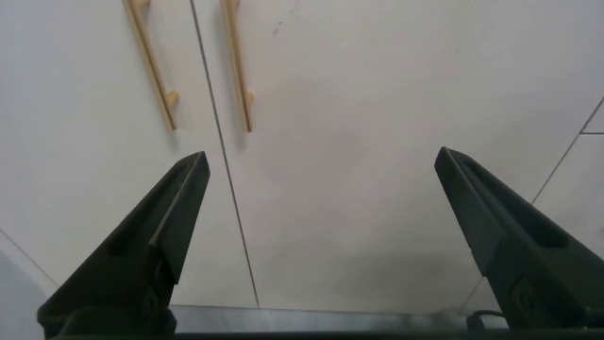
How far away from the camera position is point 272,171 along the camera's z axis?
0.378m

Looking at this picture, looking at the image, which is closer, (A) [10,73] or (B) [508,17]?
(B) [508,17]

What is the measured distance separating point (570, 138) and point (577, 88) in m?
0.064

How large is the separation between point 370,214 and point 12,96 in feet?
1.450

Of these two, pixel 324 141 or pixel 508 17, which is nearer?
pixel 508 17

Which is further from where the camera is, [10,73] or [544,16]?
[10,73]

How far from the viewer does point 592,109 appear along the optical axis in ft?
0.991

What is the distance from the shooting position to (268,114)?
32.3cm

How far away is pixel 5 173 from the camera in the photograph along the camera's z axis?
400 mm

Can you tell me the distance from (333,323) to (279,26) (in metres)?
0.690

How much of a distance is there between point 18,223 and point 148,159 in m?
0.294

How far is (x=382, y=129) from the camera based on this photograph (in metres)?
0.330

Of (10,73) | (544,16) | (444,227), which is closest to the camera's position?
(544,16)

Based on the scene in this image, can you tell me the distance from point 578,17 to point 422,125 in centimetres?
14.8

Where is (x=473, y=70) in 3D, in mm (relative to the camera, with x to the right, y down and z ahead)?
(160, -96, 280)

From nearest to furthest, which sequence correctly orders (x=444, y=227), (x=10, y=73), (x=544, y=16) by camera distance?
(x=544, y=16), (x=10, y=73), (x=444, y=227)

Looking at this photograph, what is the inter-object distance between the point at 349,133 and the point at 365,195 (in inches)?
3.96

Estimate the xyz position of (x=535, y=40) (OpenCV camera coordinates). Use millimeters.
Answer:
(204, -116, 260)

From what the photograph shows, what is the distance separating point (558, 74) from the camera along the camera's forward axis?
0.918ft

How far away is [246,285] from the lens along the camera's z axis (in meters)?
0.579

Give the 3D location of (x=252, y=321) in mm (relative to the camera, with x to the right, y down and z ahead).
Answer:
(-117, 356, 728)

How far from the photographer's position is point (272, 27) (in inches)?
10.33

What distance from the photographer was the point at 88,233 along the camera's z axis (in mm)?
484
